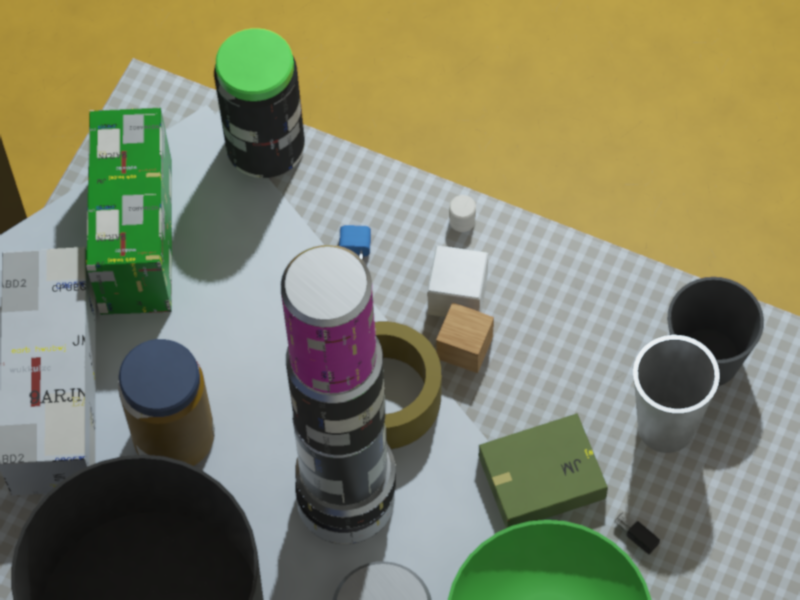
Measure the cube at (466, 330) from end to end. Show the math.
Real span ≈ 5.3 cm
Endpoints: (455, 365), (474, 310)
Span in the image = √((474 − 455)² + (365 − 310)²) = 58 px
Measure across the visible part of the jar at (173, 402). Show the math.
Real span ≈ 7.0 cm
Endpoints: (124, 413), (207, 395)
Span in the image = √((207 − 124)² + (413 − 395)²) = 85 px
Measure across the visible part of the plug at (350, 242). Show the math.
Real span ≈ 2.8 cm
Endpoints: (339, 242), (370, 242)
Span in the image = 370 − 339 = 31 px
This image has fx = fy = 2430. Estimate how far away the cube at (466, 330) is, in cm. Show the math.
Distance from the camera = focal length × real span ÷ span in the image = 2430 × 5.3 ÷ 58 = 222.1 cm
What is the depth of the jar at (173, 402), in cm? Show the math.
Distance from the camera = focal length × real span ÷ span in the image = 2430 × 7.0 ÷ 85 = 200.1 cm
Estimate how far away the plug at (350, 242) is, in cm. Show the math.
Distance from the camera = focal length × real span ÷ span in the image = 2430 × 2.8 ÷ 31 = 219.5 cm
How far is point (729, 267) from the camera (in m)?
2.980
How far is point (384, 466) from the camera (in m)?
2.013
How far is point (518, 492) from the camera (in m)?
2.076
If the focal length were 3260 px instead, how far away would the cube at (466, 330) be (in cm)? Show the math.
Distance from the camera = focal length × real span ÷ span in the image = 3260 × 5.3 ÷ 58 = 297.9 cm
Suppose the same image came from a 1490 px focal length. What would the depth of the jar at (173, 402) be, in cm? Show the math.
Distance from the camera = focal length × real span ÷ span in the image = 1490 × 7.0 ÷ 85 = 122.7 cm
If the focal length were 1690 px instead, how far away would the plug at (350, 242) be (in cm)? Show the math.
Distance from the camera = focal length × real span ÷ span in the image = 1690 × 2.8 ÷ 31 = 152.6 cm
